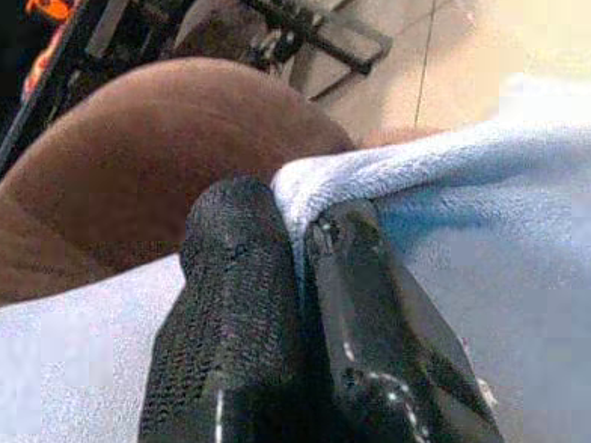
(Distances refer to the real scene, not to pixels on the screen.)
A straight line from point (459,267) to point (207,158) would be 0.576 metres long.
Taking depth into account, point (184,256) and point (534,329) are 0.062 metres apart.
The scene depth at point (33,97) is 0.939 metres.
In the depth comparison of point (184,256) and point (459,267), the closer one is point (184,256).
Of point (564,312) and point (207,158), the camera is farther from point (207,158).
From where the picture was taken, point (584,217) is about 0.108 metres away.
